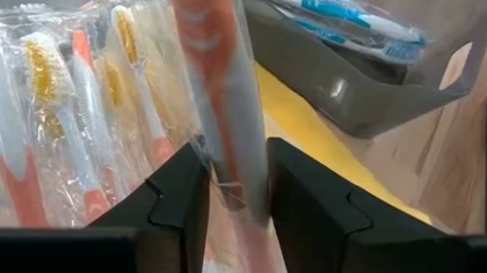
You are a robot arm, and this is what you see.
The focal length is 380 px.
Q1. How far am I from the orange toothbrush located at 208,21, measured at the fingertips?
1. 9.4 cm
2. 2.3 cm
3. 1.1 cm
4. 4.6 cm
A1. 4

